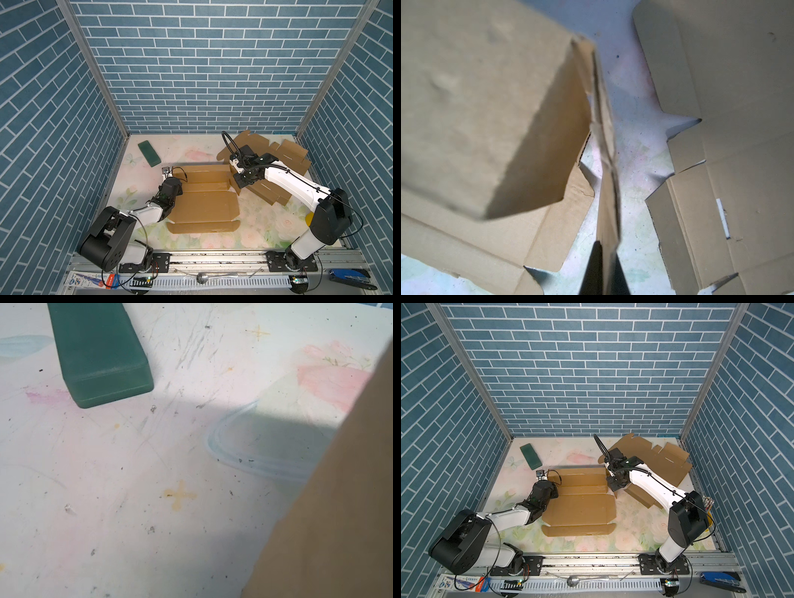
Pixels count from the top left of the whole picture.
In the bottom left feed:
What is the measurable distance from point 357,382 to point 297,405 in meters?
0.085

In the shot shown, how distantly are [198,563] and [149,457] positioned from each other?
0.288 feet

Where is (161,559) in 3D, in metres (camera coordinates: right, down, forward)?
(-0.022, 0.067, 0.169)

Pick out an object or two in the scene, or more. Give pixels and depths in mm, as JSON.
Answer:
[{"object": "green rectangular case", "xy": [92, 329], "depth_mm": 260}]

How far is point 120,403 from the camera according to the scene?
24.8cm

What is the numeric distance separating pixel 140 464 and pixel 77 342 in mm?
123

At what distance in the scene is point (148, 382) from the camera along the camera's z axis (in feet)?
0.811

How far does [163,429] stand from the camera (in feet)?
0.752

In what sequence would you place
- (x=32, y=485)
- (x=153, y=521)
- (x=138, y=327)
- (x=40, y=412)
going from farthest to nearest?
(x=138, y=327), (x=40, y=412), (x=32, y=485), (x=153, y=521)

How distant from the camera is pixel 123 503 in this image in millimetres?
193

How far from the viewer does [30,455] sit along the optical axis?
0.219m

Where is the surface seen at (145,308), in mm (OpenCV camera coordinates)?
(-59, -162, 334)

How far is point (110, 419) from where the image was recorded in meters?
0.236

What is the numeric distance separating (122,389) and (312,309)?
27.8cm

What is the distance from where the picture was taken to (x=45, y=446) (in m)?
0.223

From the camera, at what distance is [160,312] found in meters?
0.329

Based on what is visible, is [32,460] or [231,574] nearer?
[231,574]

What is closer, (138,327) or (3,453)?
(3,453)
